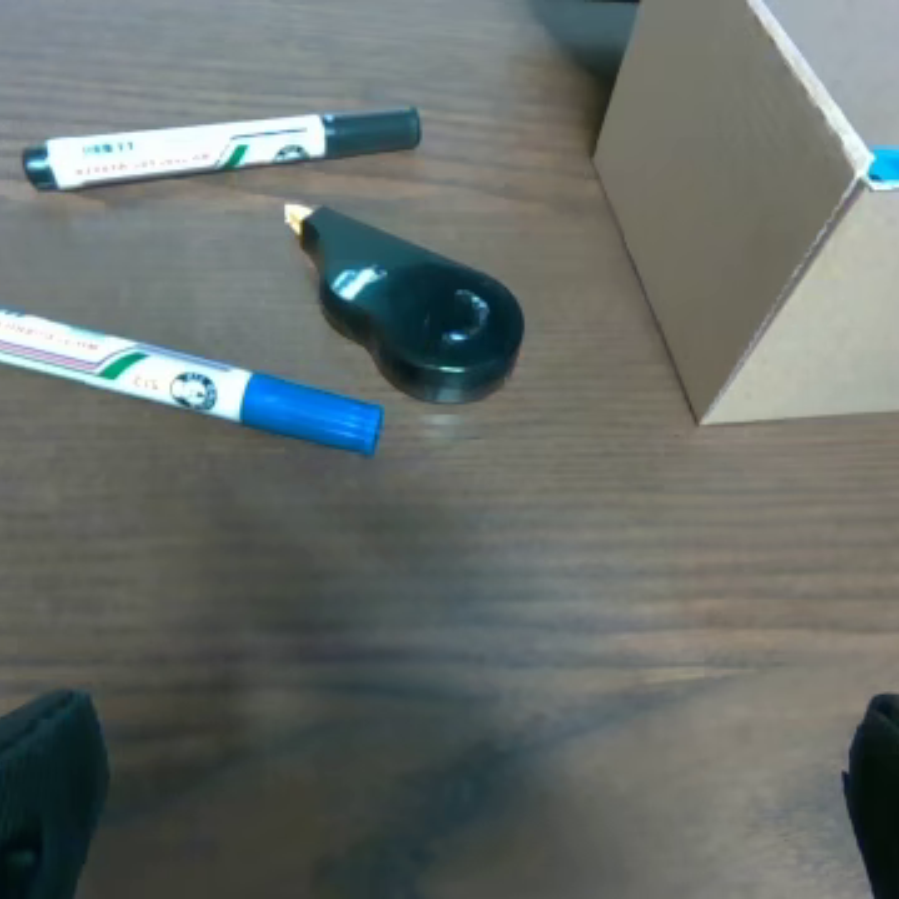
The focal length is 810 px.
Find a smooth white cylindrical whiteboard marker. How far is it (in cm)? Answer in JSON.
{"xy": [73, 163], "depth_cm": 26.8}
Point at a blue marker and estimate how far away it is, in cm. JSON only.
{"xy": [1, 335], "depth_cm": 22.5}
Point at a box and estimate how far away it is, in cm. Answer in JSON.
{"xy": [855, 295], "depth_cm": 20.9}
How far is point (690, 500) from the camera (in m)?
0.25
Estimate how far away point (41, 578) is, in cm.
20.5
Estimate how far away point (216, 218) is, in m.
0.28
